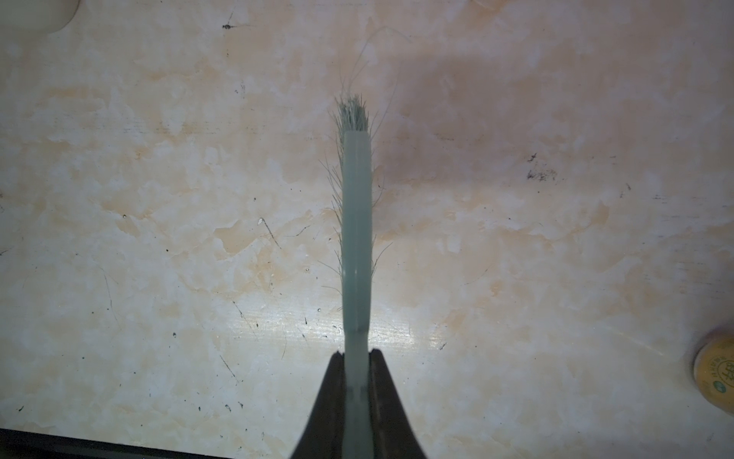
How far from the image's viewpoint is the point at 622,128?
9.18 inches

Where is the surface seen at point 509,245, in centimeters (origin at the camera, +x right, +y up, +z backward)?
(14.5, -2.4, -24.3)

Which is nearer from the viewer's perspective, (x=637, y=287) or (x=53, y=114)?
(x=637, y=287)

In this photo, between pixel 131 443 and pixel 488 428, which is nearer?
pixel 488 428

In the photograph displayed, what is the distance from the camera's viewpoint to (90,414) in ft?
0.913

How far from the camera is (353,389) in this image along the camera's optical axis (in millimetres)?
75

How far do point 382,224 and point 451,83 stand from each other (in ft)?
0.458

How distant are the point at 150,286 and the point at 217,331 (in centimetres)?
8.3

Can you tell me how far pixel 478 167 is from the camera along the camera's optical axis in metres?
0.242

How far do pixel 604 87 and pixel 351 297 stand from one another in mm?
305

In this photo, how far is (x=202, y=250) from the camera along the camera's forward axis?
262 mm

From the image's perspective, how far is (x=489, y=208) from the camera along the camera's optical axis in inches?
9.57

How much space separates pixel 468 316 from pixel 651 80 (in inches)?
10.15

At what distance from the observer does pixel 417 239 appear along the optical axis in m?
0.248

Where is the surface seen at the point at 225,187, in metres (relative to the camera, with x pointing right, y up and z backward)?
(-0.131, 0.029, -0.258)

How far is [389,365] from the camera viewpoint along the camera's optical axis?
0.255 m

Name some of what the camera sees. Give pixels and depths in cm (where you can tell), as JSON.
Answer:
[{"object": "table", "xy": [159, 198], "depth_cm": 26.3}, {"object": "teal brush", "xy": [358, 217]}]
